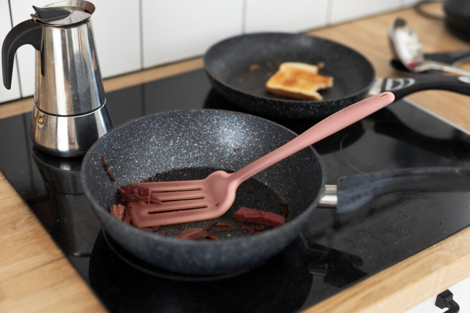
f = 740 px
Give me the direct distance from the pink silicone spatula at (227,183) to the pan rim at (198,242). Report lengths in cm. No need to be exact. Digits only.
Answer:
15
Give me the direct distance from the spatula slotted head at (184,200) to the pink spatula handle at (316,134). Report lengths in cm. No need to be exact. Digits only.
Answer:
15
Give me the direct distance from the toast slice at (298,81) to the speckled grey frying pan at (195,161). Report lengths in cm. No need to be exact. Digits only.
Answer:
24
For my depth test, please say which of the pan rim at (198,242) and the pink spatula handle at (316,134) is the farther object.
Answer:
pink spatula handle
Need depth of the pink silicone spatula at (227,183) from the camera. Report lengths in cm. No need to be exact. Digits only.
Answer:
77
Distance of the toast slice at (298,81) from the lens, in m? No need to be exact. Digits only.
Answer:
1.01
